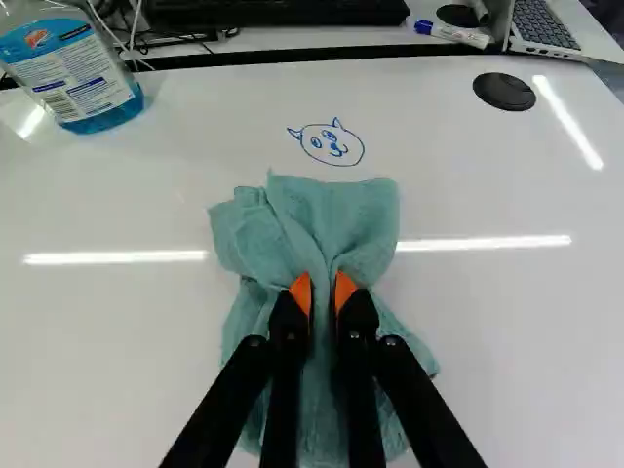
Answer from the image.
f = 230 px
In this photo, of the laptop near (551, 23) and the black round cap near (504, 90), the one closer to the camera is the black round cap.
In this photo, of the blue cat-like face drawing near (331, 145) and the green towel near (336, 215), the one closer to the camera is the green towel.
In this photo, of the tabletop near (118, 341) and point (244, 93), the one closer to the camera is the tabletop near (118, 341).
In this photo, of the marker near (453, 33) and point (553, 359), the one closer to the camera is point (553, 359).
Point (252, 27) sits 16 in from the camera.
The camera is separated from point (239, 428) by 4 in.
